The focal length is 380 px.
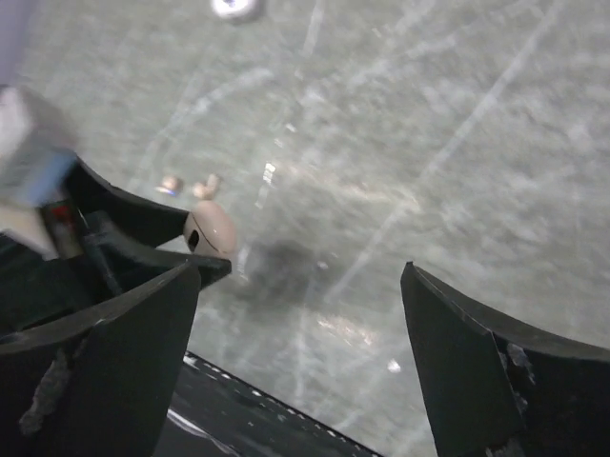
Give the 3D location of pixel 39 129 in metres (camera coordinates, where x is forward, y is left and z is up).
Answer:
(0.157, 0.115, 0.041)

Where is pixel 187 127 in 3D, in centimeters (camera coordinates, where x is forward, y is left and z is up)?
(43.4, 14.5, 11.6)

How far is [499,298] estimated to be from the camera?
0.29 metres

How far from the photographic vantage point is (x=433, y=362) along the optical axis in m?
0.11

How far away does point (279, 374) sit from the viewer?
0.35m

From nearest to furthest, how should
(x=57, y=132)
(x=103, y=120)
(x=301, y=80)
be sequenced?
(x=57, y=132) < (x=301, y=80) < (x=103, y=120)

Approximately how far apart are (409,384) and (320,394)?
0.264 feet

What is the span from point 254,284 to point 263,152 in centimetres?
13.5

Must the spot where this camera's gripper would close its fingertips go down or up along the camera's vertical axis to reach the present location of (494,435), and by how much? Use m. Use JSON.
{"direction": "down", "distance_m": 0.024}

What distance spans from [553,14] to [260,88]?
270mm

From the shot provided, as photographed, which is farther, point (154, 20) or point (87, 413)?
point (154, 20)

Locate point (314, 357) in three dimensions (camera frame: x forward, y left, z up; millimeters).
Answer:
(342, -2, -120)

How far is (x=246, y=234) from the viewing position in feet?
1.26

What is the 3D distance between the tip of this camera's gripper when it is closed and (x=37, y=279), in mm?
153

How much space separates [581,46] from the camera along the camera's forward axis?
28.7 centimetres

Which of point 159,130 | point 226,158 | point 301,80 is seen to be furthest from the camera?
point 159,130

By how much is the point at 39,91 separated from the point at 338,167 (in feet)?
1.65

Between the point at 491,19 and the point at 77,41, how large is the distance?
1.791 ft

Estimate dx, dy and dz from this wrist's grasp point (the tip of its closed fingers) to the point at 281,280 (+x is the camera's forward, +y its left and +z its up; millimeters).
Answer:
(215, 24, -34)

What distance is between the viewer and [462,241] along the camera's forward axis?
30.4 centimetres

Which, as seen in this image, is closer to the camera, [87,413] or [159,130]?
[87,413]

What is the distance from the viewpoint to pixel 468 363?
0.09 metres

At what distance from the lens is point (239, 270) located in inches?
15.10

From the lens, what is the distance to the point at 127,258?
20.8cm

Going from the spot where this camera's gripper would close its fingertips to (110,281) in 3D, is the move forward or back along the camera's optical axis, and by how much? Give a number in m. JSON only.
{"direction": "forward", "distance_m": 0.059}

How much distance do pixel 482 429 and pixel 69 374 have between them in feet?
0.28

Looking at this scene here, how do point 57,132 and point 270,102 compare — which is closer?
point 57,132
